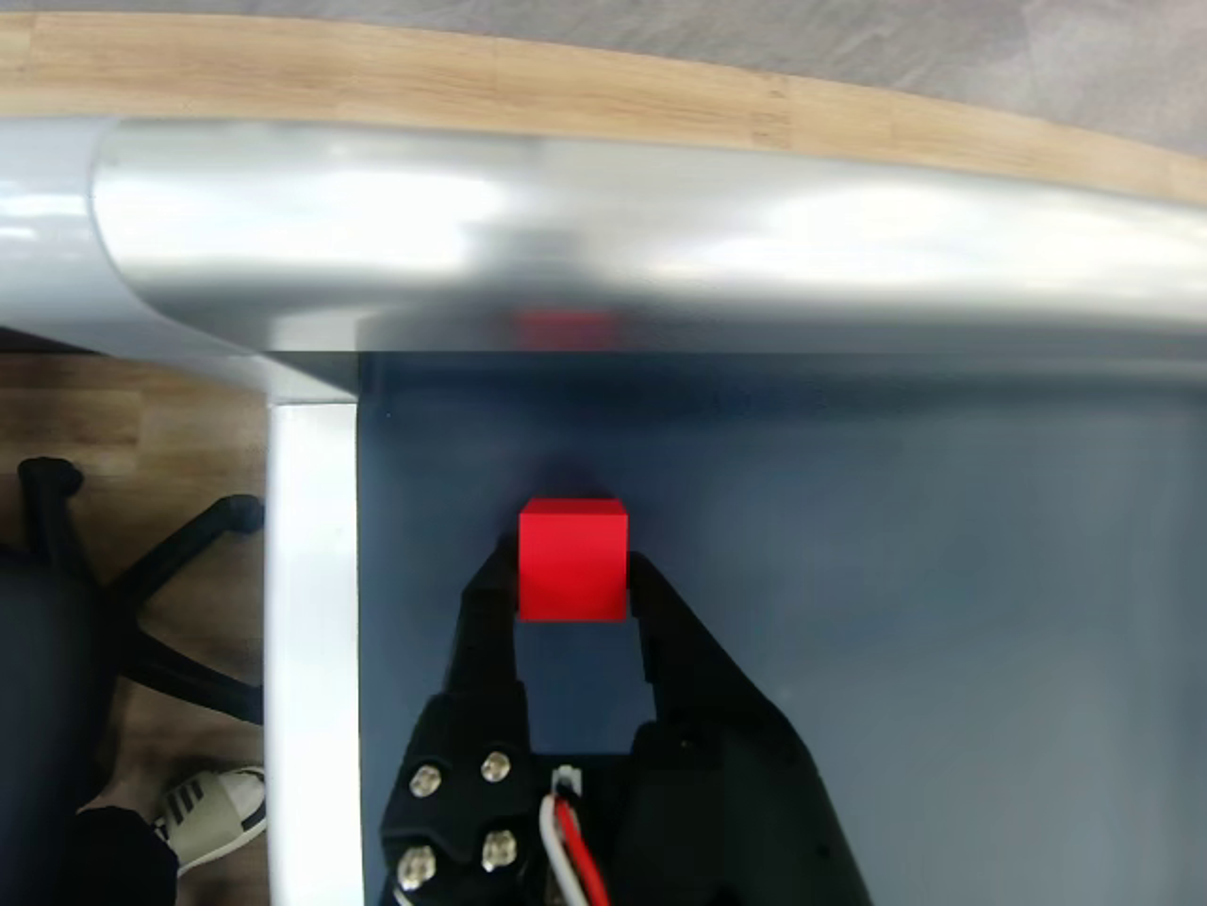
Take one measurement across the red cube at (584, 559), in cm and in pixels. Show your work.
Real size ≈ 3.1 cm
Endpoints: (519, 559), (627, 559)
Size in pixels = 627 - 519 = 108 px
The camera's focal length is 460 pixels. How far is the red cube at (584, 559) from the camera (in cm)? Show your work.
Depth = focal length * real size / size in pixels = 460 * 3.1 / 108 = 13.2 cm
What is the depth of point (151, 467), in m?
0.78
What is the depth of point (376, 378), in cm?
15.0
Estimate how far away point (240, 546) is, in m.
0.78
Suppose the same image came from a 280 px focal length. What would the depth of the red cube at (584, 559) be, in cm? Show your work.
Depth = focal length * real size / size in pixels = 280 * 3.1 / 108 = 8.0 cm
